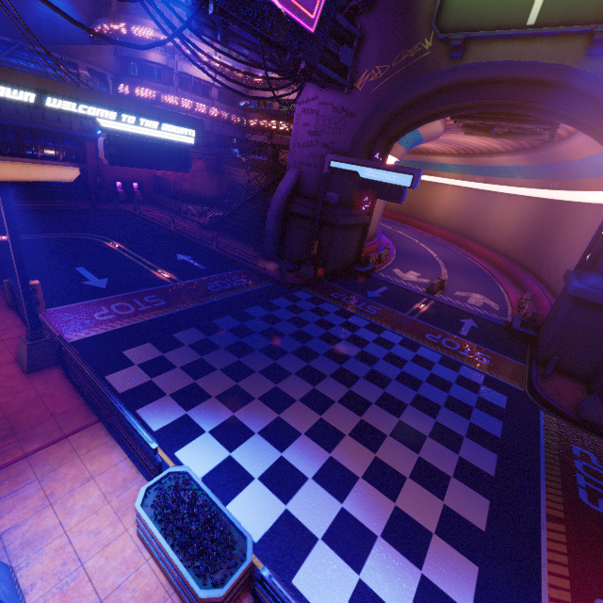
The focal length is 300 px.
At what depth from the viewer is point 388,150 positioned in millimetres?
21000

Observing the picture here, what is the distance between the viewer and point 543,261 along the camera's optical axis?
25797mm

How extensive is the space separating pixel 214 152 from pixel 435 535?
39904 mm

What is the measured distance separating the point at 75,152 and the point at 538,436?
36.6 meters

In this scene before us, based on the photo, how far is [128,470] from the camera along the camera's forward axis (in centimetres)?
647

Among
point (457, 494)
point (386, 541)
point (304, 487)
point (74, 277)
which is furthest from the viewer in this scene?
point (74, 277)

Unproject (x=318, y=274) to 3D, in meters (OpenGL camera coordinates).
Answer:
(1.16, 1.78, -20.00)

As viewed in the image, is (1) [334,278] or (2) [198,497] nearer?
(2) [198,497]

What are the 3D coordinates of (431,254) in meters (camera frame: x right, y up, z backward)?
(14.65, 5.27, -34.09)

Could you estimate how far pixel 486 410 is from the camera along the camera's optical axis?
10758 mm

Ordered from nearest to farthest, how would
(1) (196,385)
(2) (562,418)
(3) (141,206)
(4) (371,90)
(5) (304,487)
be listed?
(5) (304,487) < (1) (196,385) < (2) (562,418) < (4) (371,90) < (3) (141,206)

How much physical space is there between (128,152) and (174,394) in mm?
7036

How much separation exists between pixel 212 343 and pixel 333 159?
1169 centimetres

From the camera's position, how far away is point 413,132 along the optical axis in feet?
73.2

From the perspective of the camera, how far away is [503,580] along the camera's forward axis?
6008mm

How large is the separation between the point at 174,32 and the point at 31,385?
36.6 feet

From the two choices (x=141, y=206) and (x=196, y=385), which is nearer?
(x=196, y=385)

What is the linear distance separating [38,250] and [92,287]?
5948 millimetres

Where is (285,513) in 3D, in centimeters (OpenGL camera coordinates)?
(-33, -452, -644)

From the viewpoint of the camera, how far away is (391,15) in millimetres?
15008

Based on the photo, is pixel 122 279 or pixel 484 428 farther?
pixel 122 279

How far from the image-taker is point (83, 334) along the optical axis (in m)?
10.7

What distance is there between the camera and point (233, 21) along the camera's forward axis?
11375 millimetres
